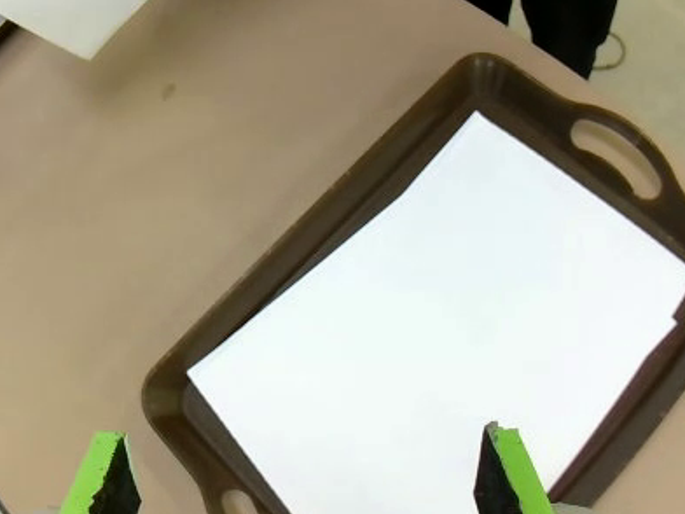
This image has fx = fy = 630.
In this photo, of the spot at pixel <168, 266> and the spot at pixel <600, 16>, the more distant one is the spot at pixel <600, 16>.
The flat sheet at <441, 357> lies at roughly 450 millimetres from the camera.
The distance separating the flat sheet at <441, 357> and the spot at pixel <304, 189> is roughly 173 millimetres.
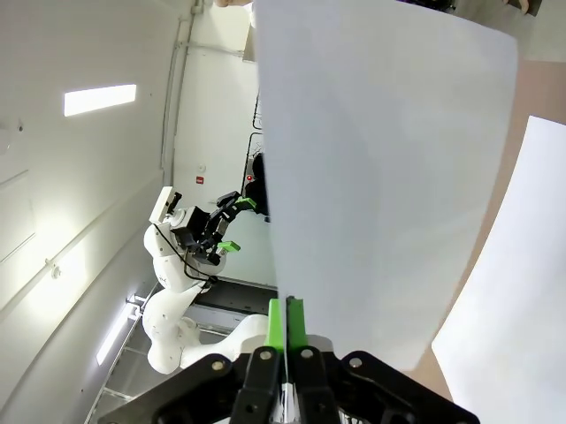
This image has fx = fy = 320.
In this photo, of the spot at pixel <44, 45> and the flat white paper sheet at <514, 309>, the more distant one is the spot at pixel <44, 45>.
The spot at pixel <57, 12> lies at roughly 1407 millimetres from the camera.
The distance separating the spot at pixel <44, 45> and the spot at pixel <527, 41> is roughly 2852 millimetres.
